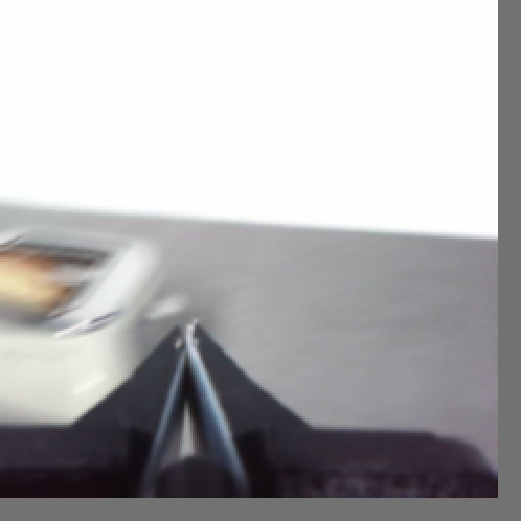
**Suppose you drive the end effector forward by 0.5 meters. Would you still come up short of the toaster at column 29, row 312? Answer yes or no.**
no

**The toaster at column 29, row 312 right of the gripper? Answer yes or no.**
no

